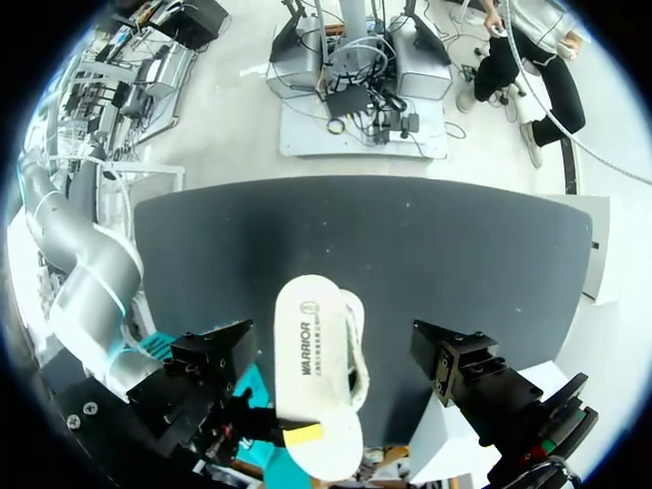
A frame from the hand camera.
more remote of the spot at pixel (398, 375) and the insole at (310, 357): the spot at pixel (398, 375)
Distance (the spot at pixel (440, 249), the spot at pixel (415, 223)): 6 centimeters
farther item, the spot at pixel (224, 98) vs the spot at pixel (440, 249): the spot at pixel (224, 98)
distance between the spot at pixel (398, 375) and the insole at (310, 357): 27 centimeters
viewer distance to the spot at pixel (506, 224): 27 centimeters
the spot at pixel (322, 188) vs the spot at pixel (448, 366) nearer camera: the spot at pixel (448, 366)
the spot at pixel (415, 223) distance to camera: 30 centimeters
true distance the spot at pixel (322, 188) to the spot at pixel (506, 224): 31 centimeters
